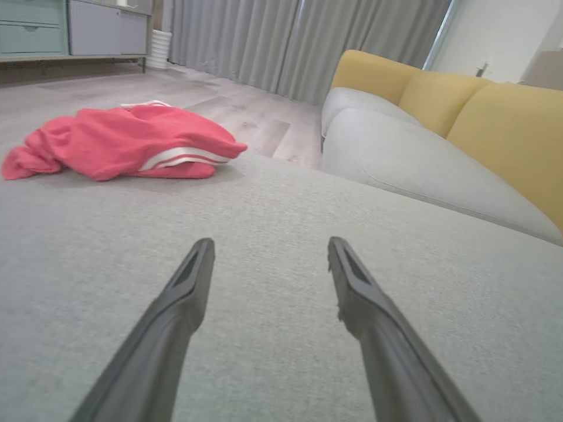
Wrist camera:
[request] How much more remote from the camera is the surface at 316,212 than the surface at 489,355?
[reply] 0.12 m
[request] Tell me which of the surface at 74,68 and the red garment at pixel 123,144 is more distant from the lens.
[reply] The surface at 74,68
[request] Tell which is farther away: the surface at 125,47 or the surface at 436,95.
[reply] The surface at 125,47
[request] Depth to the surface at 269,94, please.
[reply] 3.45 m
